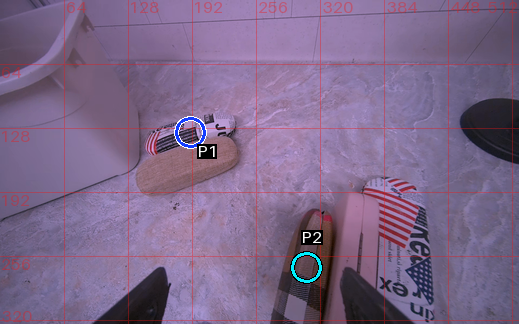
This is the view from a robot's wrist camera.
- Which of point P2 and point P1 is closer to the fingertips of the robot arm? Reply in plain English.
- Point P2 is the nearer one.
